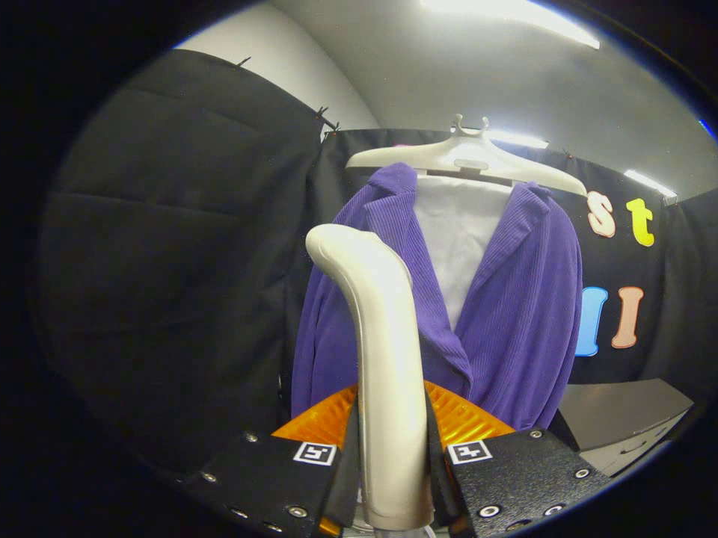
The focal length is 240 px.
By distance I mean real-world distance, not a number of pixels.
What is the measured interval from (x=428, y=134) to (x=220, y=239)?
36.32 inches

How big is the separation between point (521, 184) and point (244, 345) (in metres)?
0.882

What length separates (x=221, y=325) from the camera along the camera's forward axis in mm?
681

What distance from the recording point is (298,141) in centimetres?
91.7

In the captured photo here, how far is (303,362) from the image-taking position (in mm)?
312

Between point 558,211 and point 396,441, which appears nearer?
point 396,441

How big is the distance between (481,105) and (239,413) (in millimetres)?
3348

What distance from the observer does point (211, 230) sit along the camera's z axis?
0.634m

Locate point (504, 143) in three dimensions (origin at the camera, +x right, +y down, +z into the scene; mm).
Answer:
(612, -656, 804)

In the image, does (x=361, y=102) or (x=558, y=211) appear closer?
(x=558, y=211)

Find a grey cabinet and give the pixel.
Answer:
(616,418)

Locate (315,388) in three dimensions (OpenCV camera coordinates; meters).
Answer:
(-0.065, 0.183, 0.293)

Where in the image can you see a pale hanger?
(466,158)

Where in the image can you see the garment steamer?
(384, 359)

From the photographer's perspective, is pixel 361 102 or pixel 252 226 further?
pixel 361 102

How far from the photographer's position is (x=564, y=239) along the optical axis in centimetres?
22.4

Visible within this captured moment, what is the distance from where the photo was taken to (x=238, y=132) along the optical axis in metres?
0.647

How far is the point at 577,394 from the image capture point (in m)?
0.308

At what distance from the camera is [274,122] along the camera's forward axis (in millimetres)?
772

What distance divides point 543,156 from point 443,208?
0.964 metres

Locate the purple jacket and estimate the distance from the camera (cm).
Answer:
[503,314], 23.3 cm

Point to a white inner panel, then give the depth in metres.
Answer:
(462, 232), 0.277 metres
